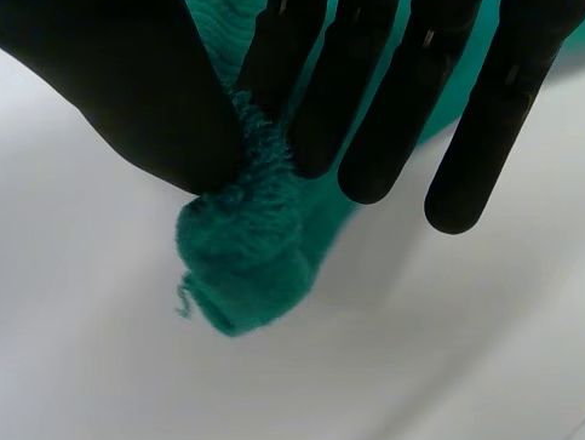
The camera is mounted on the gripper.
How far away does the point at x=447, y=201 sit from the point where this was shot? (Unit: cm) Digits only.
12.2
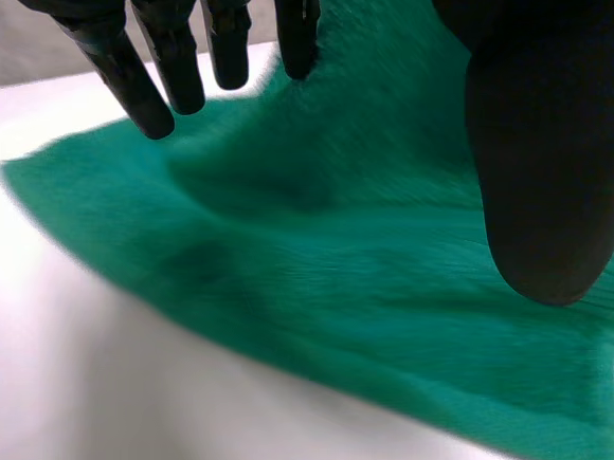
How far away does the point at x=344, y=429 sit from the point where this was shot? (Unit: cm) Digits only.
14.8
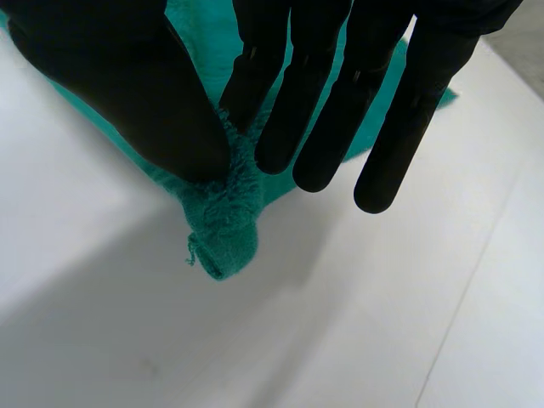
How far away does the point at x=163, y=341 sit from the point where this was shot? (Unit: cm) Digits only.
14.9
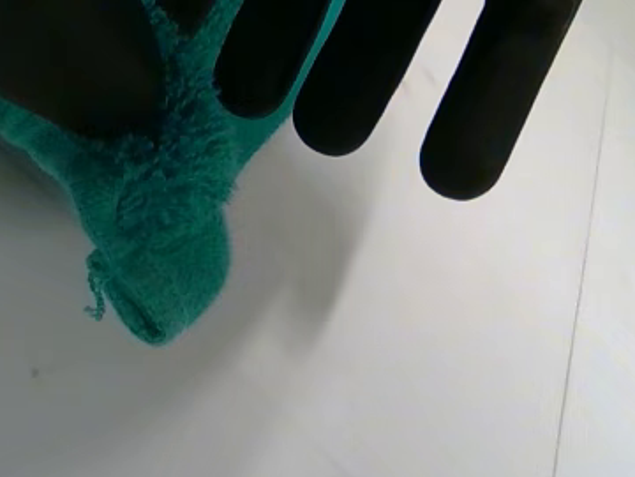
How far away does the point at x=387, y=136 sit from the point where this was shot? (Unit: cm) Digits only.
23.5
